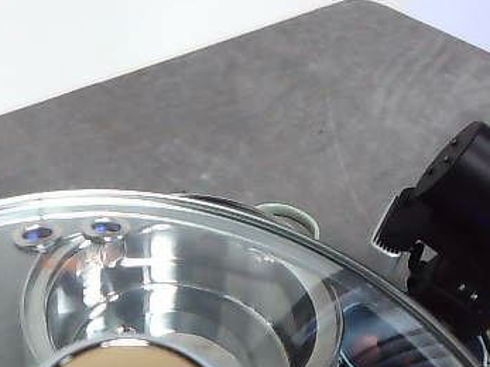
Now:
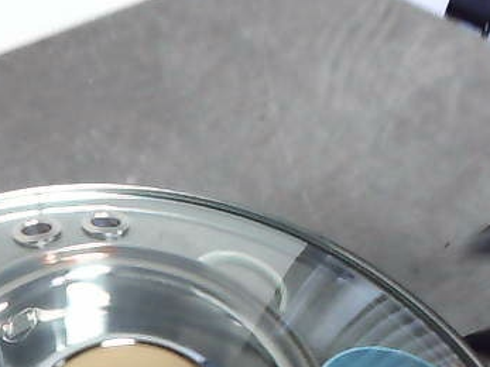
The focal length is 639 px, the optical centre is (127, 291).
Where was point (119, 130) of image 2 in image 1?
[198, 139]
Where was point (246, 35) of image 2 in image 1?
[312, 68]
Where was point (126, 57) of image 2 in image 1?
[207, 84]
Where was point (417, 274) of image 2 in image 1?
hidden
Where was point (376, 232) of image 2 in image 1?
hidden
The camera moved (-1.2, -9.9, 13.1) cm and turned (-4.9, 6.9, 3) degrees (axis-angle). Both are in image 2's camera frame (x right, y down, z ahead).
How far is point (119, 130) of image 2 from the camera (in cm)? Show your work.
In image 1: (198, 139)
Lens distortion: small
Corrected for the turn = (198, 139) rotated by (4.9, -6.9, -3) degrees = (112, 79)
Shift in y = 79 - 130 = -51 px
Pixels from centre = 79 - 291 = -212 px
Depth = (focal length · move down - pixels from centre · move ahead) / shift = (639 · (-9.9) - (-212) · 13.1) / (-51) = (-6326.1 - (-2777.2)) / (-51) = -3548.9 / (-51) = 69.6 cm
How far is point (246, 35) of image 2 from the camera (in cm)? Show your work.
In image 1: (312, 68)
Lens distortion: small
Corrected for the turn = (312, 68) rotated by (4.9, -6.9, -3) degrees = (223, 4)
Shift in y = 4 - 35 = -31 px
Pixels from centre = 4 - 291 = -287 px
Depth = (focal length · move down - pixels from centre · move ahead) / shift = (639 · (-9.9) - (-287) · 13.1) / (-31) = (-6326.1 - (-3759.7)) / (-31) = -2566.4 / (-31) = 82.8 cm
